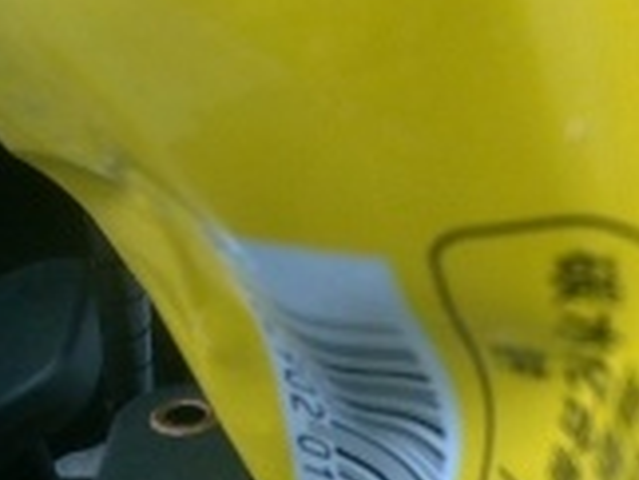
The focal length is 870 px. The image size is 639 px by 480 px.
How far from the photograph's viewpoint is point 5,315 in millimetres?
307

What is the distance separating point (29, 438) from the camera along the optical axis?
277 mm

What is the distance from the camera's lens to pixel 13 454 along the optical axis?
0.917ft

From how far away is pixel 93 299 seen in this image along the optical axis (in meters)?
0.31

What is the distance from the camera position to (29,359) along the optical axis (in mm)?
283
